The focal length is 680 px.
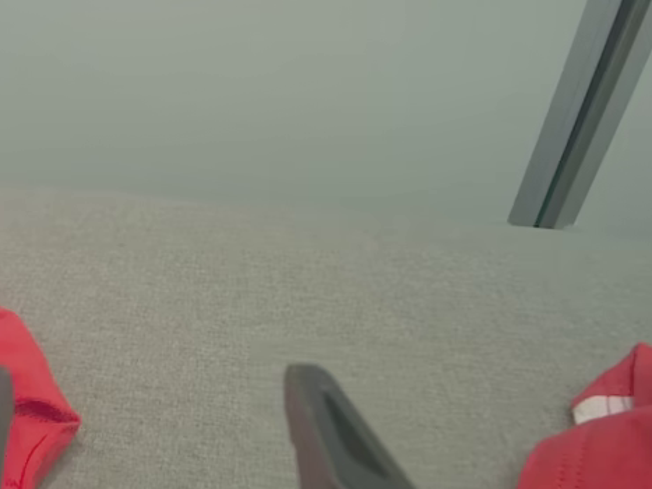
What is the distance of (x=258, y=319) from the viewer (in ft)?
1.01

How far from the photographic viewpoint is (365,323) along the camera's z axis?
32.0 centimetres

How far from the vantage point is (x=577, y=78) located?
727 millimetres

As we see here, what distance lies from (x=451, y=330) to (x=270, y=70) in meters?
0.43

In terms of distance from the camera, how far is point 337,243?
40.2cm

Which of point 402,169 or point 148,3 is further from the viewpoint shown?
point 402,169

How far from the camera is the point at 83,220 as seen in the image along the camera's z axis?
38.4cm

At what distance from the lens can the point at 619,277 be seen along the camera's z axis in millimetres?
409

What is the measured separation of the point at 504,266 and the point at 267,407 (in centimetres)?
19.2

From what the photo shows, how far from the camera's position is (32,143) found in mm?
695

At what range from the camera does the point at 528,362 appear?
0.31m

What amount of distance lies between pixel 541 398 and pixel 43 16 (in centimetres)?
56.7

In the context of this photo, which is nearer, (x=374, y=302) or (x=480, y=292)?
(x=374, y=302)

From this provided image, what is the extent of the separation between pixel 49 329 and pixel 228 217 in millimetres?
161

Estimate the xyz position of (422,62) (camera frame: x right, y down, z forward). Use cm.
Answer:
(8.3, -16.6, 70.0)

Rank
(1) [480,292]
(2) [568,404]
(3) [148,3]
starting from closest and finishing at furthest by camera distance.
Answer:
(2) [568,404] → (1) [480,292] → (3) [148,3]

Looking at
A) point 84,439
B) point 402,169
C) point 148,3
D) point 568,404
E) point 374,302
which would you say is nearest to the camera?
point 84,439

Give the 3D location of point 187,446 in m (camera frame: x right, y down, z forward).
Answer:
(-0.047, 0.070, 0.231)

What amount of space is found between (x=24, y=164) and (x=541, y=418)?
0.61 m

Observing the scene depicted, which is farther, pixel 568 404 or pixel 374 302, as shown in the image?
pixel 374 302

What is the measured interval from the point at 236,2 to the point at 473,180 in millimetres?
297

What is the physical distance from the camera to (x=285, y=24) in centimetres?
67.0

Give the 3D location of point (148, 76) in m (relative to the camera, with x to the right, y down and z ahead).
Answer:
(-0.172, -0.165, 0.677)
